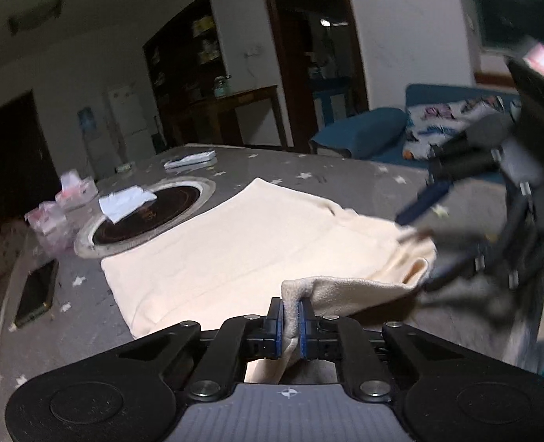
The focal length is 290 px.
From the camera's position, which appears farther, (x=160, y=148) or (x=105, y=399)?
(x=160, y=148)

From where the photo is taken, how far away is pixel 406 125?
5.062 feet

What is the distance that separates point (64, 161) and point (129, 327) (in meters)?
4.88

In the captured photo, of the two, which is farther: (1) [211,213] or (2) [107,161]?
(2) [107,161]

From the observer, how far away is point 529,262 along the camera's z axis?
0.414 feet

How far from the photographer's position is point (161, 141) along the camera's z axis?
14.795 feet

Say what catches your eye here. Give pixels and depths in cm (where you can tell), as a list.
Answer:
- white cloth [125,201]: 62.1 cm
- round black hotplate [147,213]: 54.3 cm
- cream garment [241,248]: 32.6 cm
- blue sofa [367,134]: 136.2 cm
- phone [37,291]
- grey star-patterned table [61,299]: 32.3 cm

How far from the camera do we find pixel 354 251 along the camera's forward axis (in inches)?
10.46

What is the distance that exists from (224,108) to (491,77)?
2.02m

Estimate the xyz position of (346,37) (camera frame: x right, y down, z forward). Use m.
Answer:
(0.961, -2.517, 3.322)

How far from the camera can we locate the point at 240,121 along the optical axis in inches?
126.73

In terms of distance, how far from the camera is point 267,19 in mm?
2211

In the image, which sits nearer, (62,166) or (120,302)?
(120,302)

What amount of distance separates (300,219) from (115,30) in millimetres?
5353

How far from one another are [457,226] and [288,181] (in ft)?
0.97

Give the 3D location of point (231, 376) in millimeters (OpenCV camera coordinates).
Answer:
(-11, 38, 65)

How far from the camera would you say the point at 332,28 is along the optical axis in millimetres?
3353

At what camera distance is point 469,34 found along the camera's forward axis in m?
1.23
